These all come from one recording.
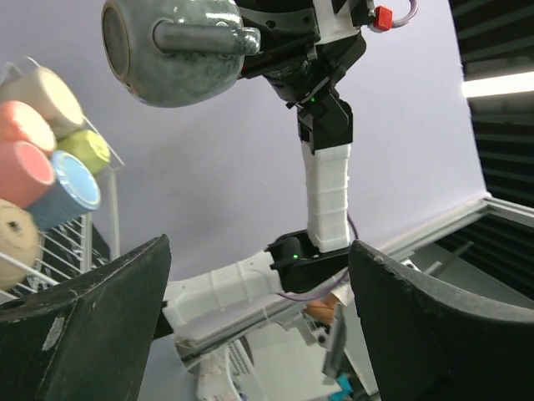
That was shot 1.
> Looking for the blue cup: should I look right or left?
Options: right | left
left
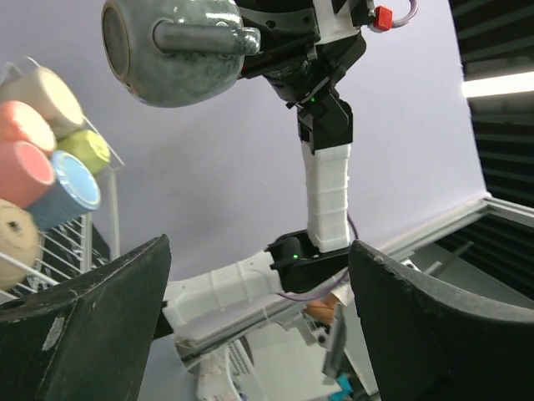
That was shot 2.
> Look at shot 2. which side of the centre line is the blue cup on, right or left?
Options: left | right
left
